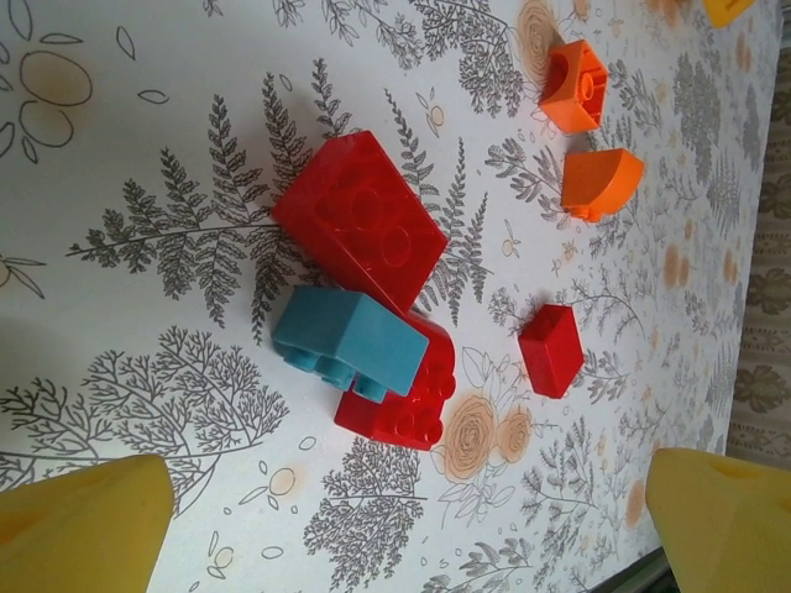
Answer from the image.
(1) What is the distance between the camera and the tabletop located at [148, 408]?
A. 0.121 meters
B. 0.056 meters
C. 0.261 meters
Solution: A
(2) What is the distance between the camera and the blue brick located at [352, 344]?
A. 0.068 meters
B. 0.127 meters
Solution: B
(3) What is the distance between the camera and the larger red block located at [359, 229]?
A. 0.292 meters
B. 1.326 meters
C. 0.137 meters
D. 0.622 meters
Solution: C
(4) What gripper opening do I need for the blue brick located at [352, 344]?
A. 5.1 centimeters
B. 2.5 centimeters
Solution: B
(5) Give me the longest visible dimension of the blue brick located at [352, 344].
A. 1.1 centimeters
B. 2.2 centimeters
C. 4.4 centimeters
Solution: C
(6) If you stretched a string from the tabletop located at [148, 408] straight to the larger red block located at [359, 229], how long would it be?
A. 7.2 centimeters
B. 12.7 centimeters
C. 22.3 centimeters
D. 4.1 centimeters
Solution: A
